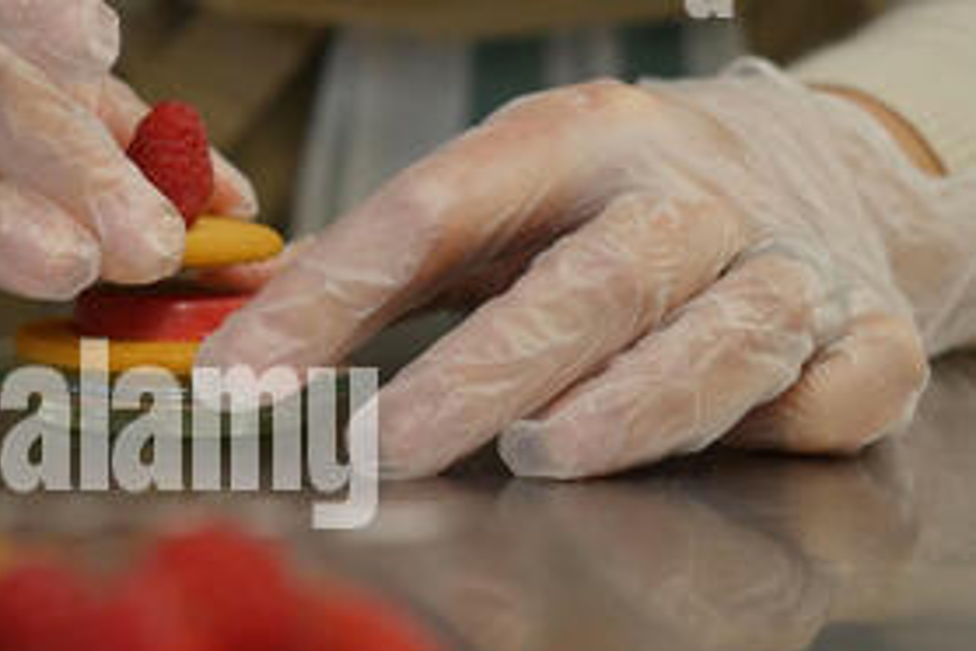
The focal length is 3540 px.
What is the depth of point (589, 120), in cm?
74.6
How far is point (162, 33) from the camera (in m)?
0.967
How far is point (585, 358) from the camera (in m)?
0.707
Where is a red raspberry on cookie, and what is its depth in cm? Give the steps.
Location: (176, 159)
Opposite edges: (159, 106), (197, 218)
Apparent size = √((197 − 159)² + (218 − 106)²) = 118 px
Physical size ≈ 2.5 cm
Depth = focal length × physical size ÷ apparent size = 3540 × 2.5 ÷ 118 = 75.0 cm
